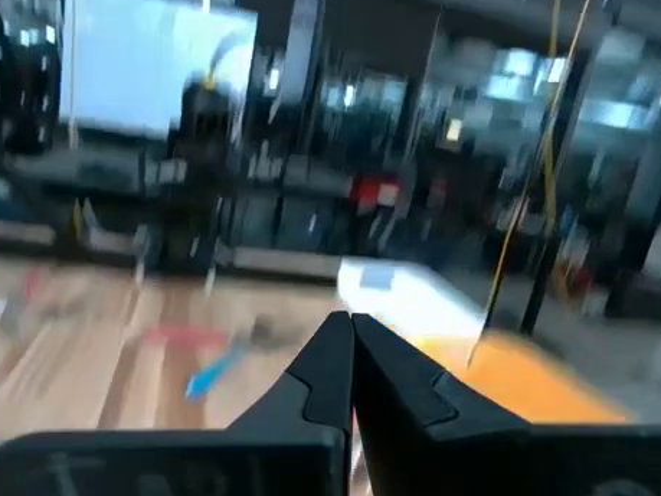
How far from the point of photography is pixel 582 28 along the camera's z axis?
3593 mm

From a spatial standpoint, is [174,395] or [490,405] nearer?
[490,405]

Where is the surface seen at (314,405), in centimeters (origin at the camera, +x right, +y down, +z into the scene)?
(-0.2, 2.1, 6.3)

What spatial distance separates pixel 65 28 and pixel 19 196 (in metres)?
2.439

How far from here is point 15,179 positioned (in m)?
0.626

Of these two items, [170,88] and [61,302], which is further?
[170,88]

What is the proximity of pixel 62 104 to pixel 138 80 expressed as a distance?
49.9 centimetres

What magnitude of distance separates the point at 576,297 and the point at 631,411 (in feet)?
5.640

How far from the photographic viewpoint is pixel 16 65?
280.2 centimetres

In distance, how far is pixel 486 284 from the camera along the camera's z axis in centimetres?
401.8

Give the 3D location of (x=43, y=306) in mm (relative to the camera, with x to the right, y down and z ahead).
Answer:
(-346, 70, 546)

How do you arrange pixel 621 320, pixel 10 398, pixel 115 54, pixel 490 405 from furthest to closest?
1. pixel 621 320
2. pixel 115 54
3. pixel 10 398
4. pixel 490 405

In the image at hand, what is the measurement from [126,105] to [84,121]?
262 millimetres

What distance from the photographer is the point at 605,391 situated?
273.2cm

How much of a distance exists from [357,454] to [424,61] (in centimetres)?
319.4

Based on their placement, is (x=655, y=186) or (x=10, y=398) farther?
(x=655, y=186)

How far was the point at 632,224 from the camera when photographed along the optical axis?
13.908 feet

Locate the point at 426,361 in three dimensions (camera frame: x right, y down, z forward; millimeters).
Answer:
(16, 19, 79)

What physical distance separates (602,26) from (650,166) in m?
1.282

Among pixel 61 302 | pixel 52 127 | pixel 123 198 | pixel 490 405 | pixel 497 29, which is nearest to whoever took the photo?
pixel 490 405

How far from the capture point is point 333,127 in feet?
10.243

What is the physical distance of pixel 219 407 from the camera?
1.418ft

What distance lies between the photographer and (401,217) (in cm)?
294.2
